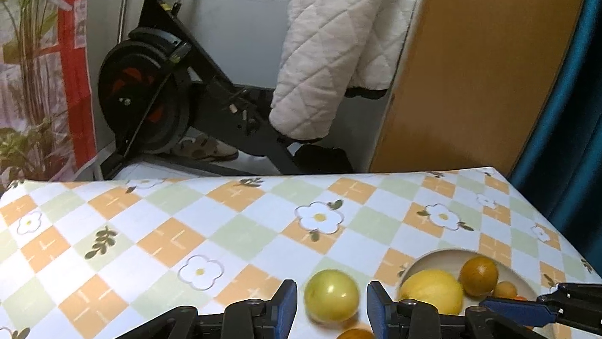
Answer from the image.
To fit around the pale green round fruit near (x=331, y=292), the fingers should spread 4.5 centimeters.
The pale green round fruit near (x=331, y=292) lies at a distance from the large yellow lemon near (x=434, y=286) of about 8.5 centimeters.
